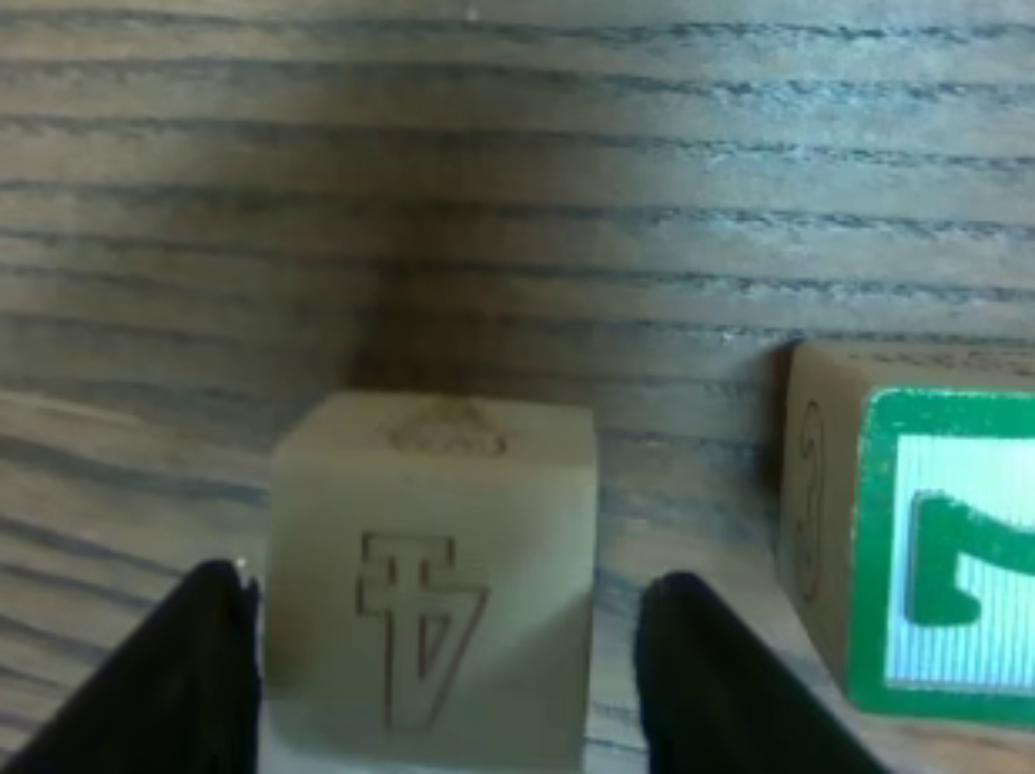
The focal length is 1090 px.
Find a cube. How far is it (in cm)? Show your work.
Pixel: (437, 484)
Edge pixels: (268, 572), (592, 591)
Apparent size = √((592 − 268)² + (591 − 572)²) = 325 px
True size ≈ 2.6 cm
Depth = focal length × true size ÷ apparent size = 1090 × 2.6 ÷ 325 = 8.7 cm
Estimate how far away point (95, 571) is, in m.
0.133
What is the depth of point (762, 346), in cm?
12.6
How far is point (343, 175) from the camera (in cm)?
12.9
